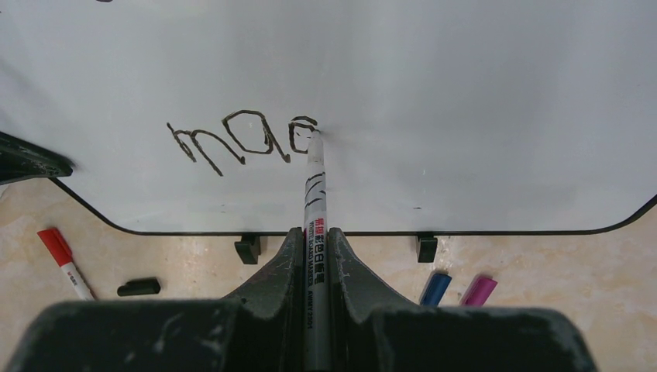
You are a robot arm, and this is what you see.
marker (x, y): <314, 190>
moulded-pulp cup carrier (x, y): Moulded-pulp cup carrier not found.
